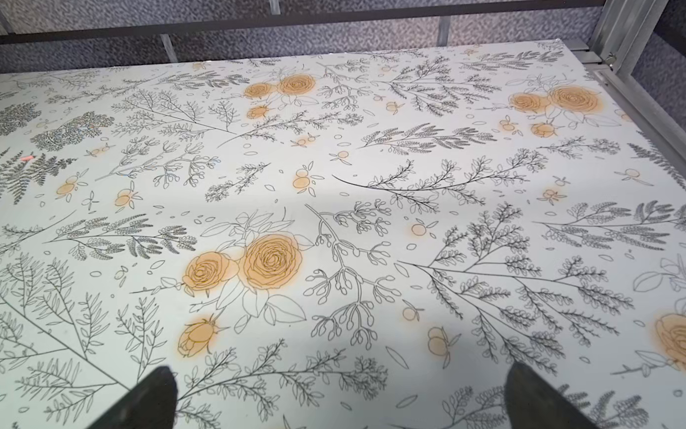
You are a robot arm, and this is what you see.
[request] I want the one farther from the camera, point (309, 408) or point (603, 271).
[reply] Point (603, 271)
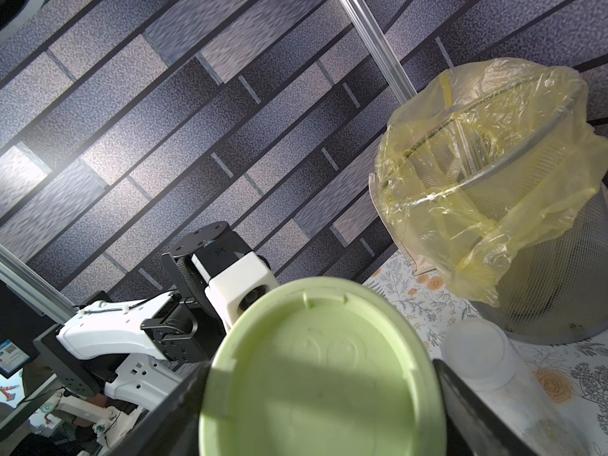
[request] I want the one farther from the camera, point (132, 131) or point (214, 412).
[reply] Point (132, 131)
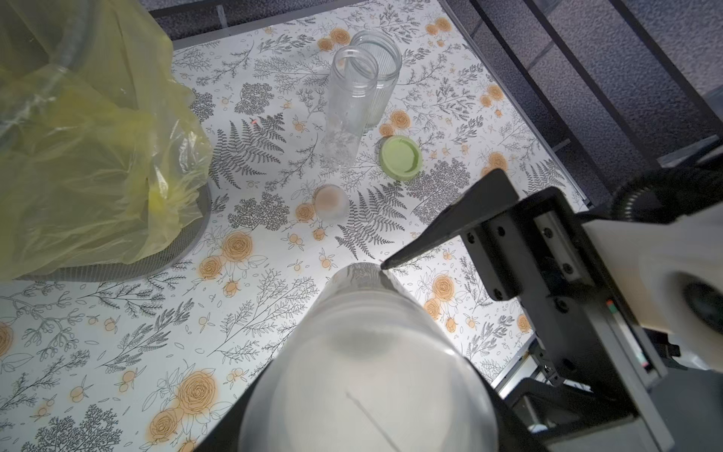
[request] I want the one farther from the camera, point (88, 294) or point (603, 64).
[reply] Point (603, 64)
